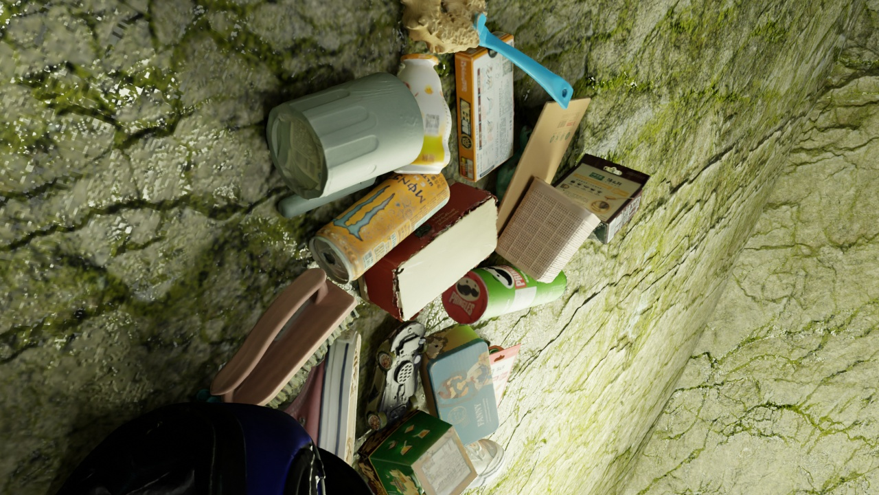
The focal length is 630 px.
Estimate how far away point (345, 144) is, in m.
0.494
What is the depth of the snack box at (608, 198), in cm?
93.7
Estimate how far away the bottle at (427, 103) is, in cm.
59.2
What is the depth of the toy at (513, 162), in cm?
80.5
